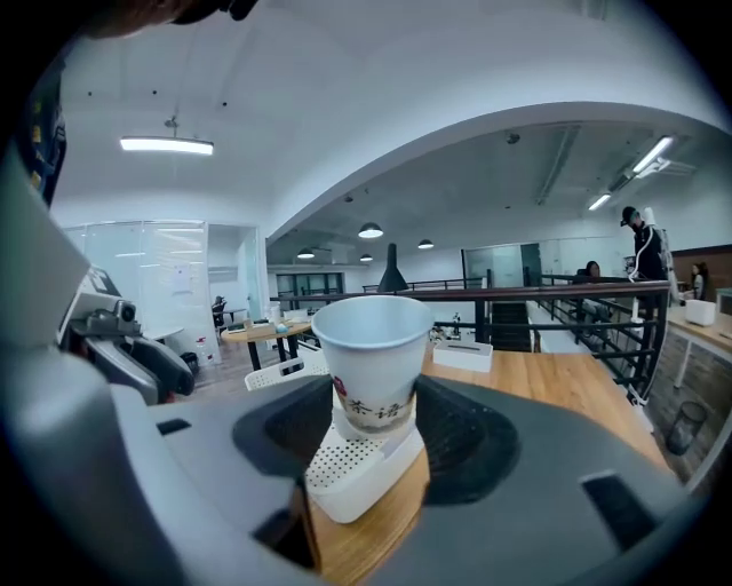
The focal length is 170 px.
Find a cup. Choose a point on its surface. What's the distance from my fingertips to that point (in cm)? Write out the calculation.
Where the fingertips would meet: pixel (362, 372), depth ≈ 10.7 cm
Cup: pixel (372, 356), depth ≈ 6.0 cm
Forward = object depth - fingertip depth = 6.0 - 10.7 = -4.7 cm
Right of the fingertips ≈ 0.7 cm
Down from the fingertips ≈ -2.9 cm
Distance = √(forward² + right² + down²) = √((-4.7)² + 0.7² + (-2.9)²) = 5.6 cm
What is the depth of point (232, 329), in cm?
129.8
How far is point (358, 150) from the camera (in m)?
1.42
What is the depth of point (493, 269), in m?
5.14
